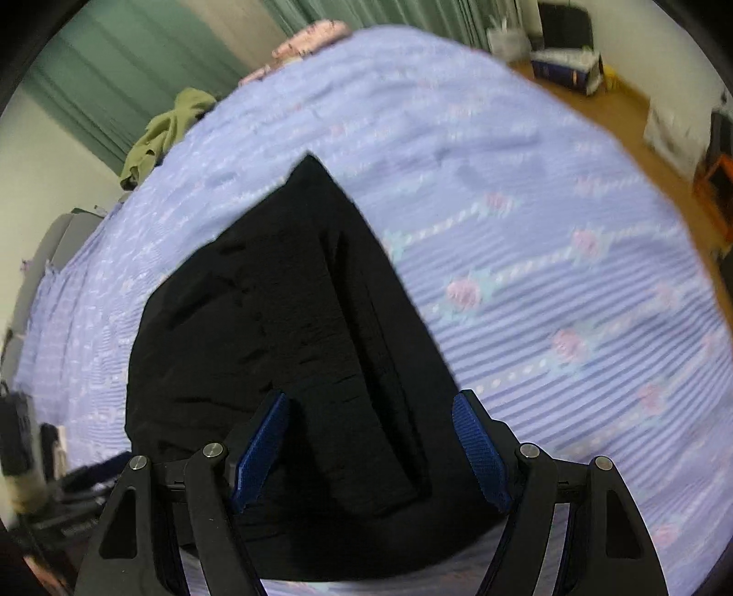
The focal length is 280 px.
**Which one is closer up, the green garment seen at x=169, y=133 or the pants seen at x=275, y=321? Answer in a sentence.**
Of the green garment seen at x=169, y=133 and the pants seen at x=275, y=321, the lower depth value goes to the pants.

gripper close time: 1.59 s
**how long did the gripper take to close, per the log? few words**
1.59 s

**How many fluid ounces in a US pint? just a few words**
16 fluid ounces

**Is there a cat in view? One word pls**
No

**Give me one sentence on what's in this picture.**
A black garment lies on a striped floral bedspread in front of a gripper with blue pads, with a green cloth and curtains in the background.

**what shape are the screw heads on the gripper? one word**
Round

